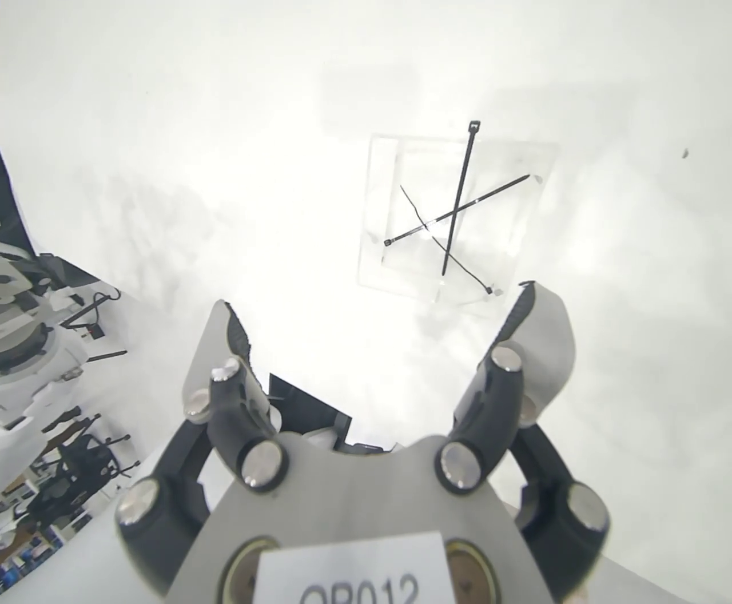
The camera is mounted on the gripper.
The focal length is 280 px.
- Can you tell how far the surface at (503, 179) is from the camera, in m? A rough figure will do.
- 0.16 m
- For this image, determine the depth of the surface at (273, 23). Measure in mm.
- 180 mm
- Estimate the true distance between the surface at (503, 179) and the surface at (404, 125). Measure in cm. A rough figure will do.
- 7 cm
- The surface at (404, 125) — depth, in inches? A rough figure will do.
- 7 in
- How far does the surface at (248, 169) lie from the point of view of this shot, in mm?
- 231 mm
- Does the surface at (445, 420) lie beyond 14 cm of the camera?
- Yes
